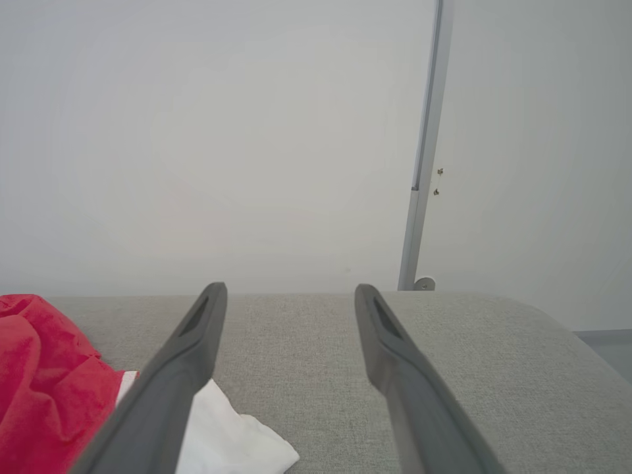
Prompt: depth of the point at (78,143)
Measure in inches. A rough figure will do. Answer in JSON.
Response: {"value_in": 18}

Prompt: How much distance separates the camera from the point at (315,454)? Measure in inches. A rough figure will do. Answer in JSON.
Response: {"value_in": 9}

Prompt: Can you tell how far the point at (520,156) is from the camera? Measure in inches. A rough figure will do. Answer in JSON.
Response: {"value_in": 25}

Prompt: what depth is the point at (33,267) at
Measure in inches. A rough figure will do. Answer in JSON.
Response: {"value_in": 21}

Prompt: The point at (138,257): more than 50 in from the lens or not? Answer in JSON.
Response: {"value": false}

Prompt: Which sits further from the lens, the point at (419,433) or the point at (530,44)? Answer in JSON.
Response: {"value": "point at (530,44)"}

